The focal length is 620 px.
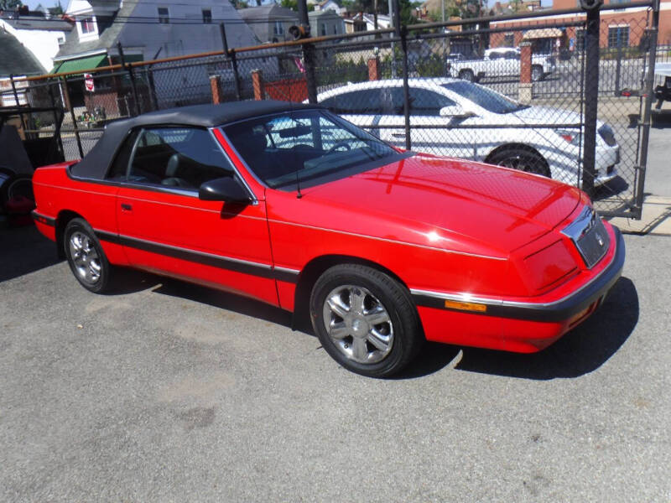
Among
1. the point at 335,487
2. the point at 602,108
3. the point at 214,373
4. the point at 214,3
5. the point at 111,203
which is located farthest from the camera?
the point at 214,3

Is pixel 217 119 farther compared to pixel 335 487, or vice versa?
pixel 217 119

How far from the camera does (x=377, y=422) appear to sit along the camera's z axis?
337 centimetres

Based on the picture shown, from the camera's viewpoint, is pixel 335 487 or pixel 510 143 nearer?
pixel 335 487

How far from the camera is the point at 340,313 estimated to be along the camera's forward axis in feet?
12.5

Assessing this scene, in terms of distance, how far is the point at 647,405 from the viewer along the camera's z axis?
3.29 m

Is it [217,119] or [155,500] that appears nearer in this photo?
[155,500]

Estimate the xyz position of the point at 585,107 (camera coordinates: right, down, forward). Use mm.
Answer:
(2475, -1422, 6129)

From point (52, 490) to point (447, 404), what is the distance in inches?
82.6

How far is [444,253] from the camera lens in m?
3.32

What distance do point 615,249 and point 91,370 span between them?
359 cm

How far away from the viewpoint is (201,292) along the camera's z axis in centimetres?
558

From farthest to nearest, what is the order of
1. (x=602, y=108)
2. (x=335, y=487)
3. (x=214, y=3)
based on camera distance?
(x=214, y=3), (x=602, y=108), (x=335, y=487)

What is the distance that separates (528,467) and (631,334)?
5.27ft

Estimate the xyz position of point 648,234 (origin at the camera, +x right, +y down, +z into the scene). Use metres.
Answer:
(3.04, -0.17, 6.02)

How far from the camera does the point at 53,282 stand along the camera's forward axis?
6.26m

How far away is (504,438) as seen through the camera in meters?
3.14

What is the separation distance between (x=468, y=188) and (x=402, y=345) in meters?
1.12

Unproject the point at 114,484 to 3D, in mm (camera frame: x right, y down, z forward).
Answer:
(-1092, 1155, 3064)

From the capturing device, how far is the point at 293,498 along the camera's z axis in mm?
2867

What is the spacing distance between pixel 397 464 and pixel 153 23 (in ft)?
141

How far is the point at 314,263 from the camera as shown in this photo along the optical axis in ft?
12.8

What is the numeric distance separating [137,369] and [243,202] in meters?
1.37
